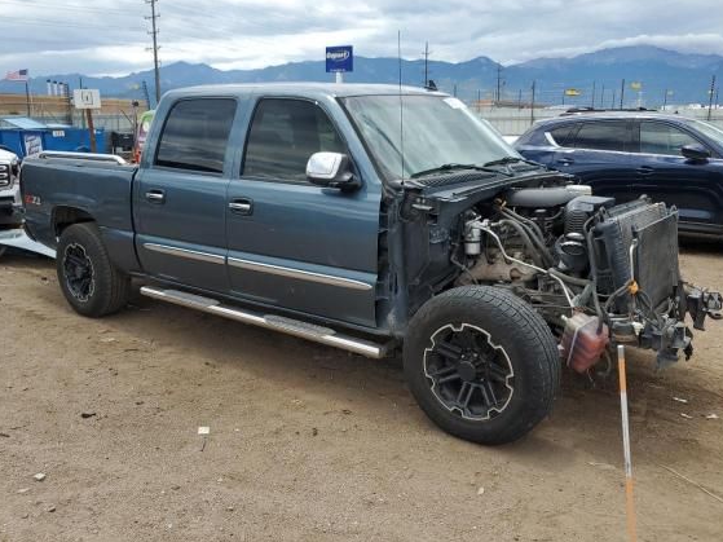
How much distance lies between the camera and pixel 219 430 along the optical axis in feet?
13.3

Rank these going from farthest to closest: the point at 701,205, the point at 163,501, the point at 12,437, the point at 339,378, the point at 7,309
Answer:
the point at 701,205
the point at 7,309
the point at 339,378
the point at 12,437
the point at 163,501

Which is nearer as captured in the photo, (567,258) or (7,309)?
(567,258)

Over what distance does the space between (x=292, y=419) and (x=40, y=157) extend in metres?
3.93

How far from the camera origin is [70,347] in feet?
17.6

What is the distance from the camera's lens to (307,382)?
15.5 feet

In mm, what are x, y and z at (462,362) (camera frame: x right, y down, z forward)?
(529, 482, 3747)

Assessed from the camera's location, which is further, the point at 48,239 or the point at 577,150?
the point at 577,150

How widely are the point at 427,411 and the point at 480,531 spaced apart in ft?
2.99

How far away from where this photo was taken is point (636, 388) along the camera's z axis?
4.56m

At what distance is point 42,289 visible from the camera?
7.00 meters

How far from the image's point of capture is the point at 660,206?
4309 millimetres

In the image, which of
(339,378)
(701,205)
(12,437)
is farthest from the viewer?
(701,205)

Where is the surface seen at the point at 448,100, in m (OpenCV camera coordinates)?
(0.62, -1.23, 5.12)

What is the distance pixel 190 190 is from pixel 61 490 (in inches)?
86.7

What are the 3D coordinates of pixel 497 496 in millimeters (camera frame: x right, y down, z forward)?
(636, 1054, 3353)

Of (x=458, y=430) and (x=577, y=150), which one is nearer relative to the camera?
(x=458, y=430)

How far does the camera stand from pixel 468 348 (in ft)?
12.3

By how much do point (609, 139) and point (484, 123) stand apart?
462cm

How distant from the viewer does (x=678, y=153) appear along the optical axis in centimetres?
874

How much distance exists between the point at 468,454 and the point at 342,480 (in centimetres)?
69

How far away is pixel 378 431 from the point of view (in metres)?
4.01

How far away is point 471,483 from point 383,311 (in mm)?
1129
